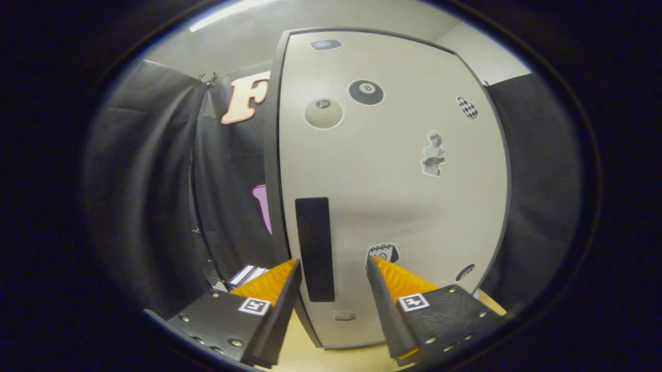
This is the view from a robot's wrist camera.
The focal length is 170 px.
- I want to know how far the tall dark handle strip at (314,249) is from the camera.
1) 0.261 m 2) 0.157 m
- 2
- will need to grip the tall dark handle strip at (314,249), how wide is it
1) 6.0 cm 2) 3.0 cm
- 2
